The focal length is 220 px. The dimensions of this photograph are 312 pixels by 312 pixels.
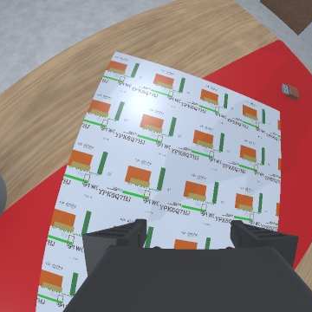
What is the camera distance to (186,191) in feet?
0.63

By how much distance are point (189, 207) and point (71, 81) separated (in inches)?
6.45

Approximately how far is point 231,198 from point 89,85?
174 mm

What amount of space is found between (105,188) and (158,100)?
0.10 m

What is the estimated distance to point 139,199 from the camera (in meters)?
0.18

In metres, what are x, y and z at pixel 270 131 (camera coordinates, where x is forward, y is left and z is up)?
(0.233, -0.132, 0.029)

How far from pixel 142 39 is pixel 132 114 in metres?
0.10

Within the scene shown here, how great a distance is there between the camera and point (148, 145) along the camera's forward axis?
19.8 cm

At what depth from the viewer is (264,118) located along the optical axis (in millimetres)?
237

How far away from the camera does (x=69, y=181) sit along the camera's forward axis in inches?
6.86

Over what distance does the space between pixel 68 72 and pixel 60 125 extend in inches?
2.39

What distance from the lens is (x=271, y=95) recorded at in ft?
0.83

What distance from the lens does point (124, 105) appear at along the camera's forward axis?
0.20 meters

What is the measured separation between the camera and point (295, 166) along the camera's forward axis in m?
0.23

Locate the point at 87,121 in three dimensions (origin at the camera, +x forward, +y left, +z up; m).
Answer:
(0.193, 0.062, 0.030)

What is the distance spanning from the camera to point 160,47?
0.787 feet

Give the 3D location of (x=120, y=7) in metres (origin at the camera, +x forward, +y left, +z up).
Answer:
(1.118, 0.235, 0.878)
